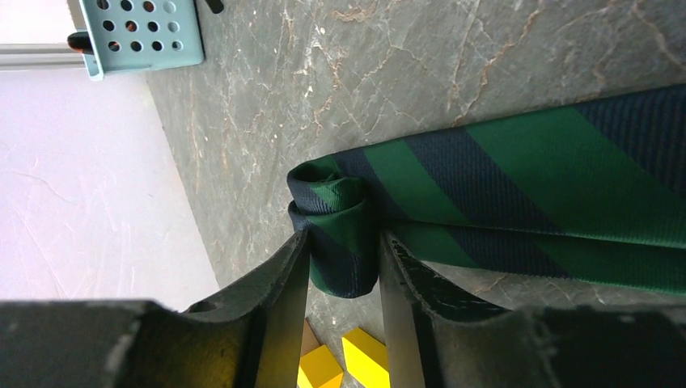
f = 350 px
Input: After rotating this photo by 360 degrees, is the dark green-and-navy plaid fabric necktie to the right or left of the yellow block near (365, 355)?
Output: Right.
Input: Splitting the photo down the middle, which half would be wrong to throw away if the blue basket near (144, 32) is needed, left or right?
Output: Left.
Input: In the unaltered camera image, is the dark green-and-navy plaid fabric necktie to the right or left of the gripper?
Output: Right.
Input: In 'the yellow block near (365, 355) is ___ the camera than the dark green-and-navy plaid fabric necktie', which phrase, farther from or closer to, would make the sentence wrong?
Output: Closer to.
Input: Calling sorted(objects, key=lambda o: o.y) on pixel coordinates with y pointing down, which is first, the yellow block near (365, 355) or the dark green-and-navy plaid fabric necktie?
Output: The dark green-and-navy plaid fabric necktie.
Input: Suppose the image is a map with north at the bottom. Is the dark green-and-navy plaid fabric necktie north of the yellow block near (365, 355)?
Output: No.
